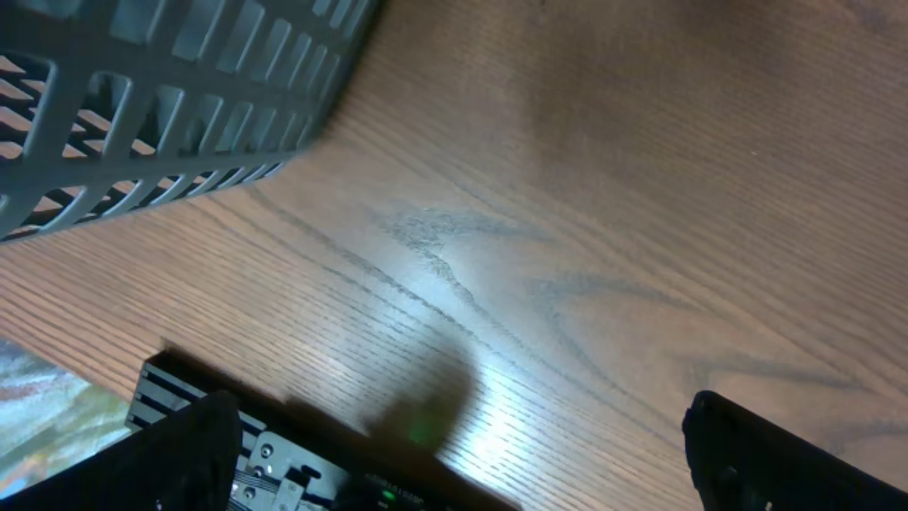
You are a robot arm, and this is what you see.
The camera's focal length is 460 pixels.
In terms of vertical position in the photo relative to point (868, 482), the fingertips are further up.
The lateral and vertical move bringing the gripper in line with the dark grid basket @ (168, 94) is 0.10 m to the left and 0.05 m up.
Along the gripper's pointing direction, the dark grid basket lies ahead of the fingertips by 0.09 m.
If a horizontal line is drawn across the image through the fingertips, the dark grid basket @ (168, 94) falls above it.
